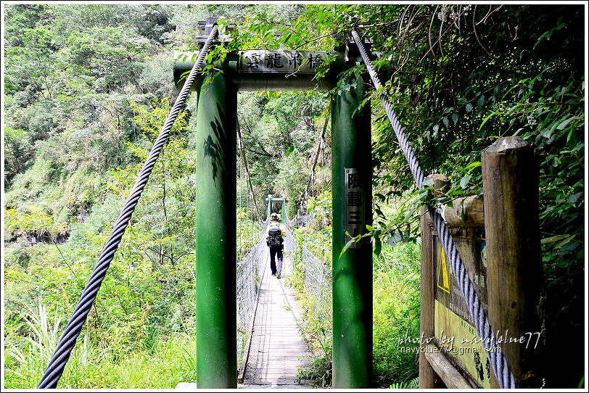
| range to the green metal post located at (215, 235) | 301.4 centimetres |
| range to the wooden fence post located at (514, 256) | 139.8 centimetres |
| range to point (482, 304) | 151.0 centimetres |
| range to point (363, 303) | 306.5 centimetres |
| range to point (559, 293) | 197.9 centimetres |
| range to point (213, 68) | 300.7 centimetres |
